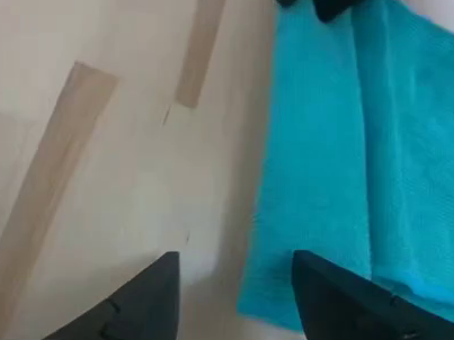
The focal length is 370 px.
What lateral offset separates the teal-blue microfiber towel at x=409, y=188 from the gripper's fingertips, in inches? From here, 3.0 inches right.
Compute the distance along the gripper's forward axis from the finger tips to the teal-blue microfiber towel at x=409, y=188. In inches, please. 1.8 inches forward.
